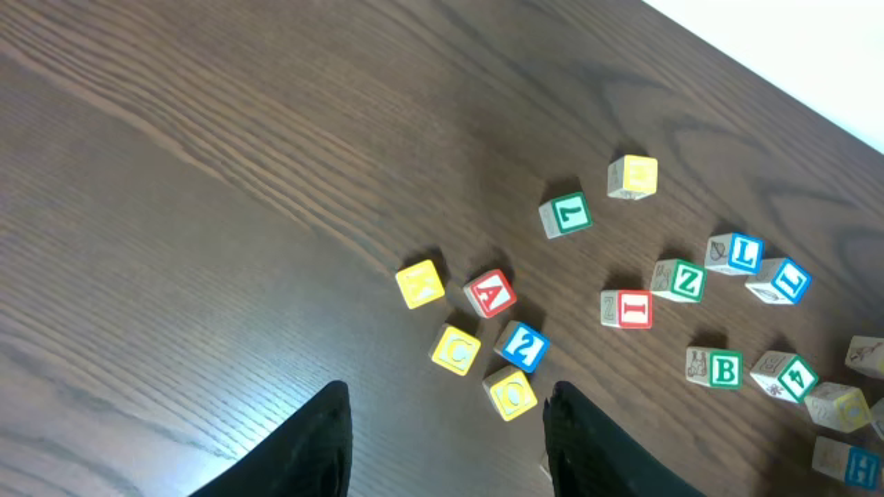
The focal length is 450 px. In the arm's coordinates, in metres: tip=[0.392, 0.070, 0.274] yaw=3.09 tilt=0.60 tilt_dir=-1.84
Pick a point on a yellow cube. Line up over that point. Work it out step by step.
Yellow cube: pixel (419, 282)
Where the gripper would land: (393, 331)
Offset right in the image: about 0.018 m
Offset up in the image: about 0.039 m
Image right, in the arm's axes = (cos(yaw), sin(yaw)) = (cos(3.09), sin(3.09)) = (-0.999, 0.052)
Image up, in the arm's axes = (-sin(yaw), cos(yaw)) = (-0.052, -0.999)
Move = offset right * image right + offset up * image up = 0.018 * (-0.999, 0.052) + 0.039 * (-0.052, -0.999) = (-0.020, -0.038) m
New position = tip + move = (0.392, 0.070) + (-0.020, -0.038) = (0.372, 0.032) m
Distance to move = sqrt((-0.020)^2 + (-0.038)^2) = 0.043 m
Lined up to begin with (within 0.02 m)? 0.043 >= 0.02, so no
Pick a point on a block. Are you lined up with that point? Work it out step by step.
Block: pixel (778, 285)
Where the gripper would land: (393, 331)
Offset right in the image: about 0.329 m
Offset up in the image: about 0.041 m
Image right, in the arm's axes = (cos(yaw), sin(yaw)) = (cos(3.09), sin(3.09)) = (-0.999, 0.052)
Image up, in the arm's axes = (-sin(yaw), cos(yaw)) = (-0.052, -0.999)
Move = offset right * image right + offset up * image up = 0.329 * (-0.999, 0.052) + 0.041 * (-0.052, -0.999) = (-0.331, -0.024) m
New position = tip + move = (0.392, 0.070) + (-0.331, -0.024) = (0.061, 0.046) m
Distance to move = sqrt((-0.331)^2 + (-0.024)^2) = 0.332 m
Lined up (within 0.02 m)? 0.332 >= 0.02, so no
